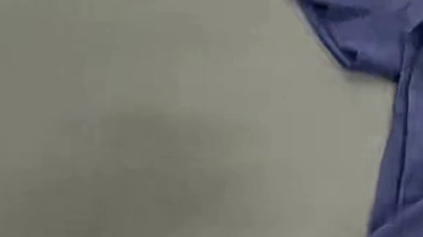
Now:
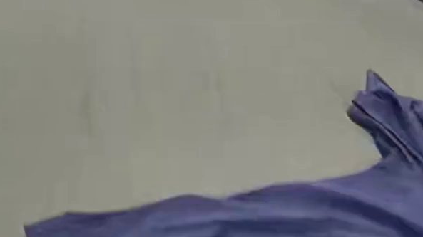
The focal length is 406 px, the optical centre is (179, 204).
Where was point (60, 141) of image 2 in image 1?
out of view
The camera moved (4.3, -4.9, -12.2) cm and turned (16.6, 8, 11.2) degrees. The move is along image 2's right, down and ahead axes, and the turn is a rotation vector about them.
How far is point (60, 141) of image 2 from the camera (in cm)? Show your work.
In image 1: out of view, so can't triangulate
Estimated depth ≈ 40.3 cm
